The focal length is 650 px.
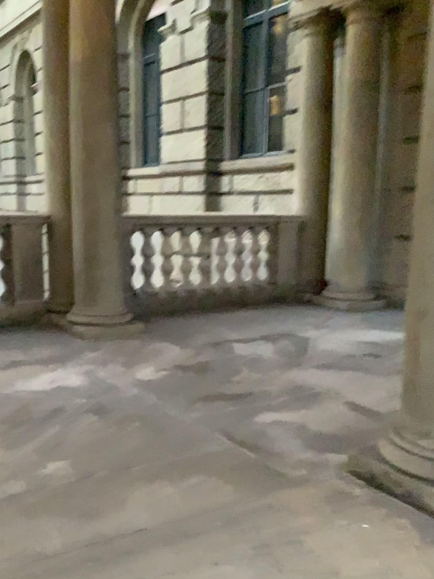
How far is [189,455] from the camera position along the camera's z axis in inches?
112

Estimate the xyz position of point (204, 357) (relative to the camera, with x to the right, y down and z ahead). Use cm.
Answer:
(-8, 48, 454)

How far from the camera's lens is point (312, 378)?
406cm

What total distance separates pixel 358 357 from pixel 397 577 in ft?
8.85

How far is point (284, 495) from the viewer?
2.48 meters

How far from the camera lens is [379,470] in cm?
266

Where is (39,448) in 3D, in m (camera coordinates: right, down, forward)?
(-0.79, 0.72, 2.86)

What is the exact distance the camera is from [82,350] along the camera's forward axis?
15.4ft

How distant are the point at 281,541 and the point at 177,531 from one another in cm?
35

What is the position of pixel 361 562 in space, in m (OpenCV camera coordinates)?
(0.46, 0.86, 2.04)

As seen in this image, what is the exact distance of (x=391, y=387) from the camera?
393 cm

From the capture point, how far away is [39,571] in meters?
1.91

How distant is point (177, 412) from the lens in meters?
3.41

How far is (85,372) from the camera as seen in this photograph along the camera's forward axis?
13.5 feet

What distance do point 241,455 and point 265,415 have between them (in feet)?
1.81
